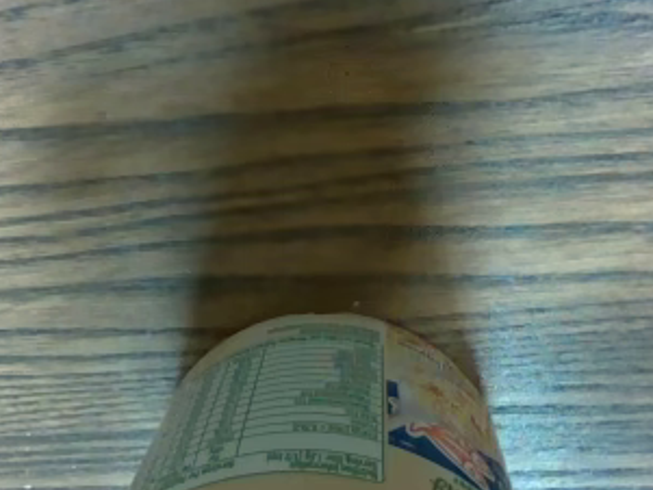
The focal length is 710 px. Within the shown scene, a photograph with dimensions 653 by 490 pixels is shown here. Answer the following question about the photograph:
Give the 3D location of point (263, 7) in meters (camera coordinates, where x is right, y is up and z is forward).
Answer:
(-0.010, 0.039, 0.116)

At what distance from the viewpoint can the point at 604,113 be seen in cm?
11.9

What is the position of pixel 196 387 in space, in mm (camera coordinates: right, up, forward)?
(-23, -25, 120)

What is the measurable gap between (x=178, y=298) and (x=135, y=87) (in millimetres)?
40

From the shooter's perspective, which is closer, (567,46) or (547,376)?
(567,46)

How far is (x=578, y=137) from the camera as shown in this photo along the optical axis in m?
0.12

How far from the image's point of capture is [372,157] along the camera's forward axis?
0.12 m

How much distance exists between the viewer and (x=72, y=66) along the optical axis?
0.12 meters

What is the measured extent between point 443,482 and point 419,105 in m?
0.06

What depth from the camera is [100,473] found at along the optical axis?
15.2cm

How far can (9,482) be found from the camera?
15.5cm

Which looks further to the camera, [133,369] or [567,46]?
[133,369]

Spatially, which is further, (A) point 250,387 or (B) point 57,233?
(B) point 57,233

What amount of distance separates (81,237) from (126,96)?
0.03m

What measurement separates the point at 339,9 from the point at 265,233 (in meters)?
0.04

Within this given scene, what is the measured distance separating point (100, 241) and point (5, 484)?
0.07m

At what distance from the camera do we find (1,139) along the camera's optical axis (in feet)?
0.41

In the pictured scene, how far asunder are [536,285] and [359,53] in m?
0.05

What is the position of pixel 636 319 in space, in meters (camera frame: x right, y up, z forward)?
(0.058, -0.014, 0.132)

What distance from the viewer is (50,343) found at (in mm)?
141

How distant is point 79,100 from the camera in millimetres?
123
